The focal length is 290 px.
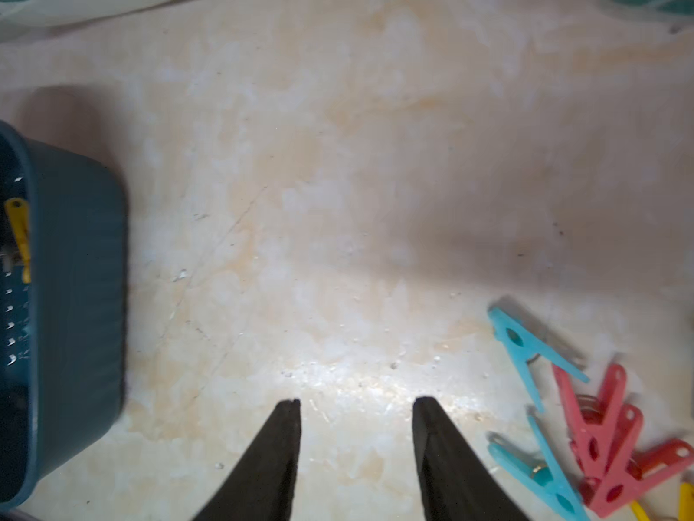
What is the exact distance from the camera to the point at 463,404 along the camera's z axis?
0.178 metres

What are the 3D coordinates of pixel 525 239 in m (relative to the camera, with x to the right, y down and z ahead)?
(0.101, -0.011, 0.164)

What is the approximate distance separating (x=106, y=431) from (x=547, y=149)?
375mm

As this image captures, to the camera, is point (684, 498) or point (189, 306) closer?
point (684, 498)

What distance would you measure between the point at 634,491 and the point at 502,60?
223 millimetres

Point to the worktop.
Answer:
(340, 203)

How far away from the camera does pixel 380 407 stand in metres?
0.193

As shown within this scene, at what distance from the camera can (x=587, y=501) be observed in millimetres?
155

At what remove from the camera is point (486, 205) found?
0.168 metres

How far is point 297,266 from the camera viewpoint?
20.4 centimetres

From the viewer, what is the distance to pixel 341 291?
0.196m

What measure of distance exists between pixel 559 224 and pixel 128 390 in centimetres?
34.2

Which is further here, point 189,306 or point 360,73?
point 189,306

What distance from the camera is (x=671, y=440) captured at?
0.492ft

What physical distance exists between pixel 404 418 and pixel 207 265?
0.175 m

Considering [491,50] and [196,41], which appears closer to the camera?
[491,50]

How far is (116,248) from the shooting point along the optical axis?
0.754 feet

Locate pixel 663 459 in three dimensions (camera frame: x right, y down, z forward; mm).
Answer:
(163, 95, 147)
